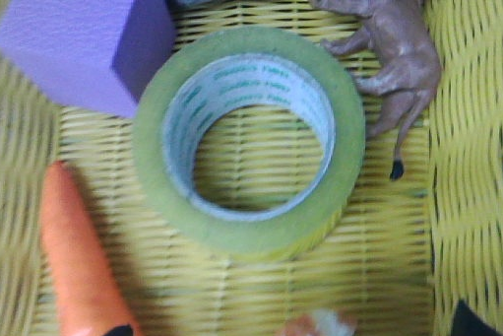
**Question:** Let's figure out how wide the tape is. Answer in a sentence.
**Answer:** A gripper closing on the tape needs an opening of about 0.112 m.

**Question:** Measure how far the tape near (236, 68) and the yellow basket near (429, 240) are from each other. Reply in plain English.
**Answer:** Straight-line distance, the tape near (236, 68) to the yellow basket near (429, 240): 0.137 m.

